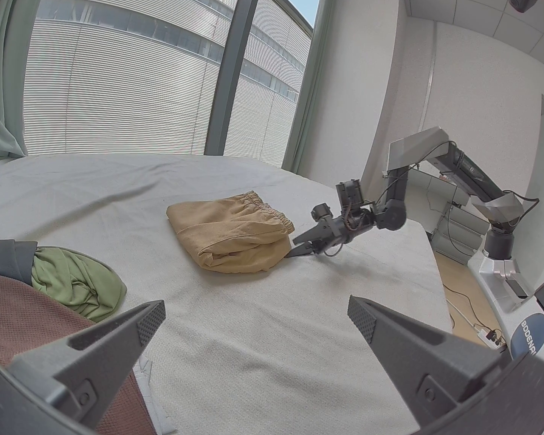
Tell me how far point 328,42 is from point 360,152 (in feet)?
4.427

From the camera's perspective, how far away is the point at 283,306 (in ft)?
0.960

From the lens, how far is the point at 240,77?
1337mm

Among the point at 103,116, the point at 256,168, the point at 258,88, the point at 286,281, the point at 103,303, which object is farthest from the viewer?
the point at 258,88

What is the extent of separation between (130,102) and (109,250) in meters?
1.070

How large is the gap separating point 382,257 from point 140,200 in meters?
0.681

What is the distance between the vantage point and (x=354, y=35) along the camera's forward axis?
61.85 inches

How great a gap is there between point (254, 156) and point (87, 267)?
5.886 ft

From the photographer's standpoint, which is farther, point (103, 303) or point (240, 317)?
point (240, 317)

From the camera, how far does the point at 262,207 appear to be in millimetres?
475

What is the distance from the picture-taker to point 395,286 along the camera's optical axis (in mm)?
404

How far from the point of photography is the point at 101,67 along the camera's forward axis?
2.005 ft

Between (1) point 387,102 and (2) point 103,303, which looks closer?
(2) point 103,303

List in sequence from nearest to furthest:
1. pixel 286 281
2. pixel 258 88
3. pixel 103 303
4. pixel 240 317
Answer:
1. pixel 103 303
2. pixel 240 317
3. pixel 286 281
4. pixel 258 88

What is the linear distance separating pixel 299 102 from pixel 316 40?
0.773 m

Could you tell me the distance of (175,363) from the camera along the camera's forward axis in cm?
16.5

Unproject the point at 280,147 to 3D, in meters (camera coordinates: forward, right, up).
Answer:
(2.088, 0.100, 0.778)

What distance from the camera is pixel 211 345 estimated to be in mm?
201

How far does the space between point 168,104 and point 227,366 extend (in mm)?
1393

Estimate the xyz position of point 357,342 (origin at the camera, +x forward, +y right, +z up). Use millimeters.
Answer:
(251, 128, -185)

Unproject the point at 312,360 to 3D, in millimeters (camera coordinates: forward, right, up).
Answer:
(216, 55, -180)

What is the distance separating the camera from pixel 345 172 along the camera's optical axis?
202.0 cm

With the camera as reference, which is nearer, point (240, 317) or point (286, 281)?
point (240, 317)
